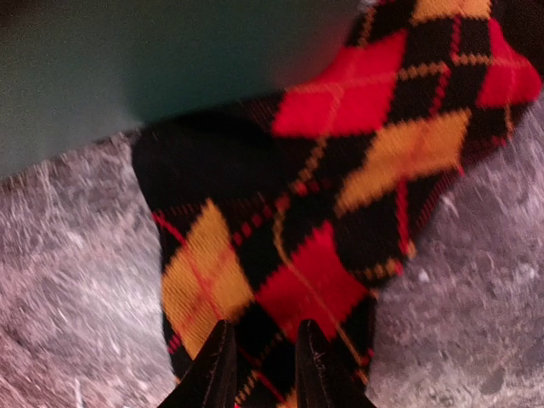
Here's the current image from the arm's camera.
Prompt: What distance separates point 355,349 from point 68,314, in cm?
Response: approximately 12 cm

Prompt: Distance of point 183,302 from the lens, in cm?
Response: approximately 10 cm

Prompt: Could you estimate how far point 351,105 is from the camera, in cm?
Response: approximately 9 cm

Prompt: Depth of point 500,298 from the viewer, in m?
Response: approximately 0.09 m

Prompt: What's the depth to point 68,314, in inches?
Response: approximately 4 in

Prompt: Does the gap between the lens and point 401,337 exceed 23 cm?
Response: nope

